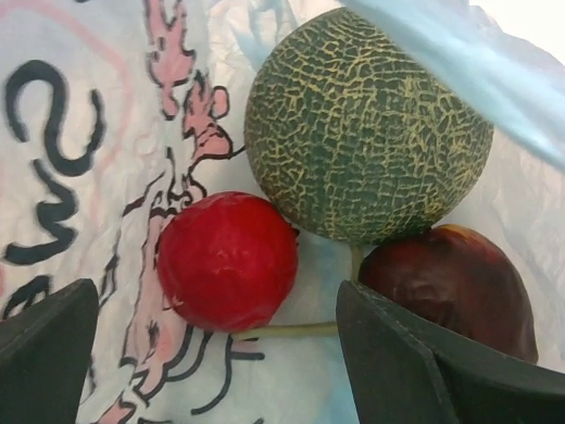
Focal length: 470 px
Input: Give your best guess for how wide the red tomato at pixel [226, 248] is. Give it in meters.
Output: roughly 0.072 m
